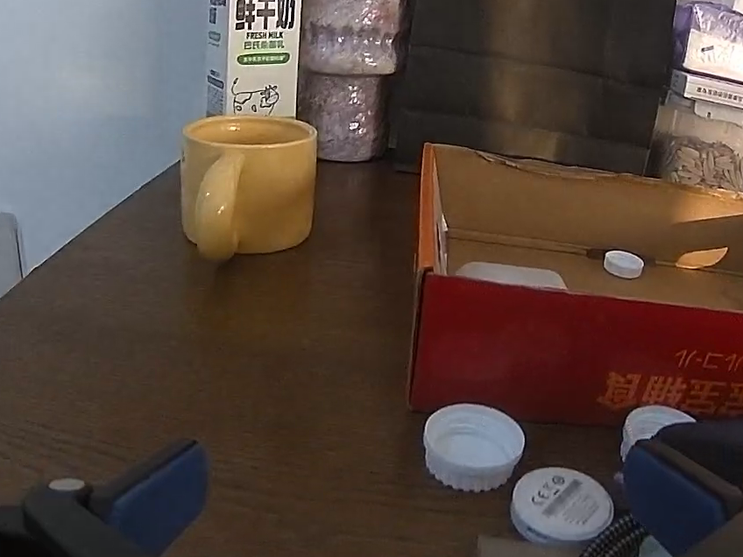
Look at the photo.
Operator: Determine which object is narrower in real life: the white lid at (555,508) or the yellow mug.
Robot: the white lid
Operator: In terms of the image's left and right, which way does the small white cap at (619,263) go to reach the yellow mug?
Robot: left
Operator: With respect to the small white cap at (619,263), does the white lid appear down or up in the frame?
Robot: down
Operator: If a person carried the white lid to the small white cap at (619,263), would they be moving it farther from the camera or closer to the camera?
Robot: farther
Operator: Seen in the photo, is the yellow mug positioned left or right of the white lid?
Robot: left
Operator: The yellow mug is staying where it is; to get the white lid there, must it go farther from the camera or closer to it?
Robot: farther
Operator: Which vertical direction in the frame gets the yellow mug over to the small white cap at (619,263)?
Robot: down
